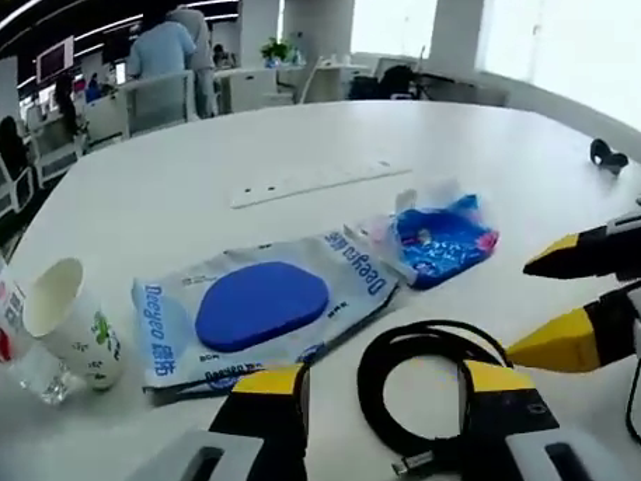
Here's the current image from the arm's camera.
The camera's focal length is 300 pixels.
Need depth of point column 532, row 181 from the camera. 460 millimetres
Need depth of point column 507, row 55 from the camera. 1890 millimetres
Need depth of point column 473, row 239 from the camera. 293 millimetres
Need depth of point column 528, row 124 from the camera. 970 millimetres
